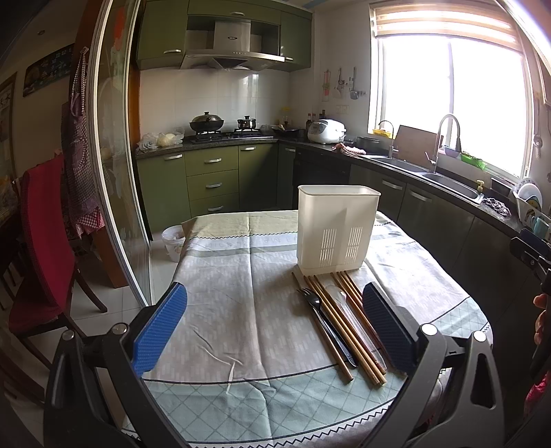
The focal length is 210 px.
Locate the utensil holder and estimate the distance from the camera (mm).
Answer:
(335, 228), 349 mm

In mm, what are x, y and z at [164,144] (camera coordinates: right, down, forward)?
(-948, -704, 1569)

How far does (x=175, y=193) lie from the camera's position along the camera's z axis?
164.4cm

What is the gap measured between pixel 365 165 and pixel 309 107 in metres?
1.308

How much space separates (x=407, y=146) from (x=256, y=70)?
179.8 cm

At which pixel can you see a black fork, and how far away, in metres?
(319, 312), 0.308 metres

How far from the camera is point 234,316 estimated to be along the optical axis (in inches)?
12.01

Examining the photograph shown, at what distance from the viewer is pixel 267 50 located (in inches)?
67.17

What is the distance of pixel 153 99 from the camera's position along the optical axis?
1.576 m

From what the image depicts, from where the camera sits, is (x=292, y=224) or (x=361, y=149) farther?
(x=361, y=149)

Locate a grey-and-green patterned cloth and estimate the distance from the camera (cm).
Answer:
(240,309), 31.6 cm

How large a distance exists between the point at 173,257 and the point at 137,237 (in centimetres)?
36.8

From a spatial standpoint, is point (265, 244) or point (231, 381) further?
point (265, 244)

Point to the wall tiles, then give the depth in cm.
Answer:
(214,92), 185.5 cm

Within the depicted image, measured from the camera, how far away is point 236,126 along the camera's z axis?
84.44 inches

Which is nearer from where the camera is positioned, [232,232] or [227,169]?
[232,232]

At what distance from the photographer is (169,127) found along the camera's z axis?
1.795 m

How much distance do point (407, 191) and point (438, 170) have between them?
21.55 inches

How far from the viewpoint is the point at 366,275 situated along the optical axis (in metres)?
0.391

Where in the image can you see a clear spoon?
(339, 297)

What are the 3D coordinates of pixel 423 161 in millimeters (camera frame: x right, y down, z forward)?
(1056, -452, 1168)

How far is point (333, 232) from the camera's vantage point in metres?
0.352

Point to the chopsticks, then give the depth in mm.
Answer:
(344, 330), 279 mm
